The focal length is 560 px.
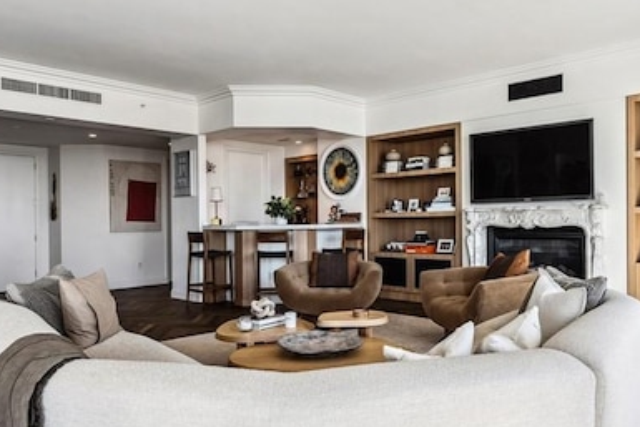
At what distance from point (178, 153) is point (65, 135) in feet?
5.33

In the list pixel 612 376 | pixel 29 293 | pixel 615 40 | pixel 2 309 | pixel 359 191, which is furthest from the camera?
pixel 359 191

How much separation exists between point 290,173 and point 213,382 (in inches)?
309

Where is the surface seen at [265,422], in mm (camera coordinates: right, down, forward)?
(-123, 477, 1254)

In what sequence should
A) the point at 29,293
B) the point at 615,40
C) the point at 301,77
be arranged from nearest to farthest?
the point at 29,293 < the point at 615,40 < the point at 301,77

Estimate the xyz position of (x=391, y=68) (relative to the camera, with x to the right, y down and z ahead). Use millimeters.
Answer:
(793, -1572, 6188)

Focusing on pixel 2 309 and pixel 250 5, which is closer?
pixel 2 309

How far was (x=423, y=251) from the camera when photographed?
23.3 ft

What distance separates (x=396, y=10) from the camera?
4.48m

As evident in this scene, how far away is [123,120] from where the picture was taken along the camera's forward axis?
6820 mm

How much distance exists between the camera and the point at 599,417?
1.59 meters

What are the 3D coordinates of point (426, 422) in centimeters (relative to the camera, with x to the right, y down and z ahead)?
(26, 52, 134)

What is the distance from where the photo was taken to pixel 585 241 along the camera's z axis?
18.1 feet

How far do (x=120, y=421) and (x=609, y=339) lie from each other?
145cm

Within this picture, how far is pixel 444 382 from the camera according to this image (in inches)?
54.2

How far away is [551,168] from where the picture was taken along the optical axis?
580 centimetres

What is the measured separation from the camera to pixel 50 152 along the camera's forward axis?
9.19 m

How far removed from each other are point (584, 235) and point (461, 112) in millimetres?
2055

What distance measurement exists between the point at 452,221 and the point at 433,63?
7.00 feet

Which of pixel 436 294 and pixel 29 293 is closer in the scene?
pixel 29 293

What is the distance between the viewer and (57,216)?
9.01 m

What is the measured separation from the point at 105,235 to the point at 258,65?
4.63 metres

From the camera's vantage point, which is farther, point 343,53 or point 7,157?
point 7,157
